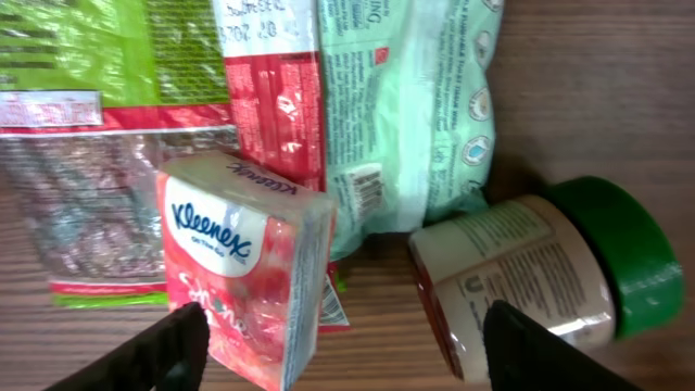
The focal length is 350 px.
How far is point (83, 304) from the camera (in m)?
0.17
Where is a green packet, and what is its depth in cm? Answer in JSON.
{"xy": [408, 49], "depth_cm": 11.5}
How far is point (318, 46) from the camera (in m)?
0.11
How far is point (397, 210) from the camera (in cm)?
15.1
